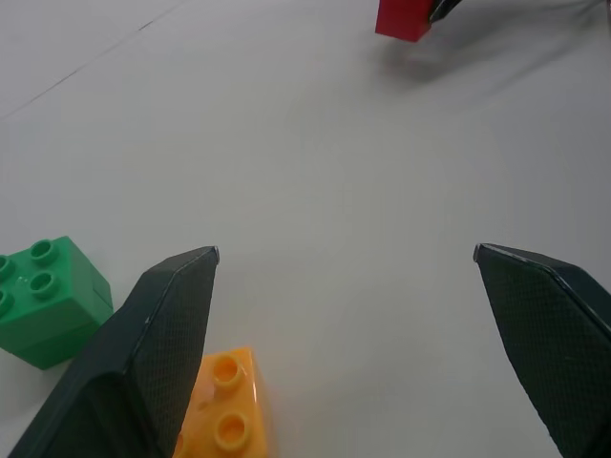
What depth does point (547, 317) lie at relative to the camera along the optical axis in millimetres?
73

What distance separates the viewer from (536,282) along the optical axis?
0.07 meters

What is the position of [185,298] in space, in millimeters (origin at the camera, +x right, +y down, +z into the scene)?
(-24, 14, 77)

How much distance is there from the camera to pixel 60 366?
14.5cm

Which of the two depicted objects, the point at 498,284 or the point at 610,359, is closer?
the point at 610,359

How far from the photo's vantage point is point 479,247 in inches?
4.02

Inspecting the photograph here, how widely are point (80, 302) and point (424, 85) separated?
232 mm

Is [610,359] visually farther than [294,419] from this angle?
No

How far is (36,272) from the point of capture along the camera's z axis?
0.13m

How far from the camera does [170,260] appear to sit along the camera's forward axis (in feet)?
0.28

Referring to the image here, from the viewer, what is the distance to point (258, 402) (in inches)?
4.34

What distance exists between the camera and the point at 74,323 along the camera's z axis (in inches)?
5.38

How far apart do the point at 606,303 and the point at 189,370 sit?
0.258 feet

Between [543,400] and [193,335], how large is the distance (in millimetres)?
73

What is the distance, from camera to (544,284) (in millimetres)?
73

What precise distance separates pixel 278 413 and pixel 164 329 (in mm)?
80

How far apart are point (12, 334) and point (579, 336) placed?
0.16 metres

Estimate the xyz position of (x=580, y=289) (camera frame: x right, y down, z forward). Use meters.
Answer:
(0.050, 0.011, 0.068)

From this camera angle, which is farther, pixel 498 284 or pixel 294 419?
pixel 294 419

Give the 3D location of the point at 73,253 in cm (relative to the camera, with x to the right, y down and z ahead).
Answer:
(-9.0, 0.9, 14.5)

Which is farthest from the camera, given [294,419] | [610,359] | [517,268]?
[294,419]

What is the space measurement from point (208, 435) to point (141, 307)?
0.06m

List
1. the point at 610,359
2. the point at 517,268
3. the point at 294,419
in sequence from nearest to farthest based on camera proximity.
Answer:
the point at 610,359, the point at 517,268, the point at 294,419
